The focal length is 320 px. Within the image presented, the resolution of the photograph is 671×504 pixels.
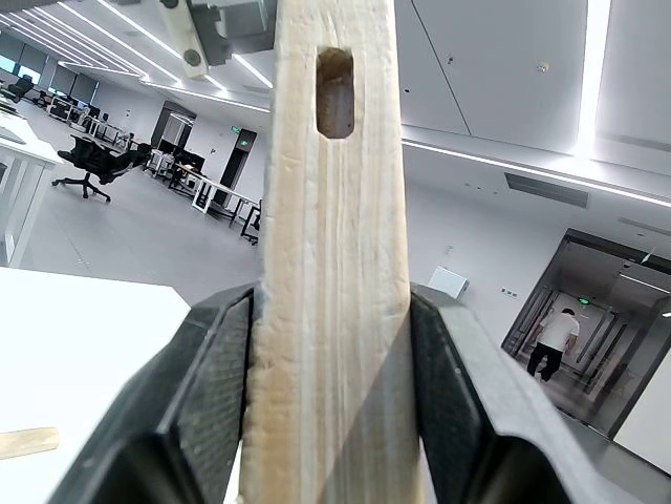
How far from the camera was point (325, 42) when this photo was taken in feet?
0.327

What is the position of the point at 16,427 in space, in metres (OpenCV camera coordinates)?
(-0.332, 0.165, 0.325)

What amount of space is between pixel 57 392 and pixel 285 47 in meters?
0.492

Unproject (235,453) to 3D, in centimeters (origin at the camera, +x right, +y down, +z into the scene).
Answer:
(-2.3, 4.3, 7.5)

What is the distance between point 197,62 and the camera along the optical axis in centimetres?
19.7

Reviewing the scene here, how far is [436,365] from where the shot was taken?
6.8 centimetres

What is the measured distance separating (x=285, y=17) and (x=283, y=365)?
0.106 meters

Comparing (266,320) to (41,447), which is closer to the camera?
(266,320)

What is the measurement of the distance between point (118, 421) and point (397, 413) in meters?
0.057

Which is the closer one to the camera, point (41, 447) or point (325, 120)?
point (325, 120)

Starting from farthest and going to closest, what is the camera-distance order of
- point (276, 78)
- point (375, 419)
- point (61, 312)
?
point (61, 312) → point (276, 78) → point (375, 419)

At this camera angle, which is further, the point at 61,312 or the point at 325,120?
the point at 61,312

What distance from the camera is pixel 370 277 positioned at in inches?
3.32

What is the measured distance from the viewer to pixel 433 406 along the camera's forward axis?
69 mm

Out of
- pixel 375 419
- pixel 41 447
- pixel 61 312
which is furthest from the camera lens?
pixel 61 312

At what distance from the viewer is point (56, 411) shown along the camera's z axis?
0.370m

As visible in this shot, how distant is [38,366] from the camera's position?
0.409 meters

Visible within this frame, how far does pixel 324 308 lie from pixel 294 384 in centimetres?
2.0

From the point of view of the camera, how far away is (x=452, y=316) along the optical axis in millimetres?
71

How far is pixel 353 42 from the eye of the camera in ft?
0.329

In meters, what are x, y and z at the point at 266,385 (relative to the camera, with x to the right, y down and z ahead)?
(-0.016, 0.028, 0.076)

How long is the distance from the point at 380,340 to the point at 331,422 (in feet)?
0.073

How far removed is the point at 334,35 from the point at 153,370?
10.7cm
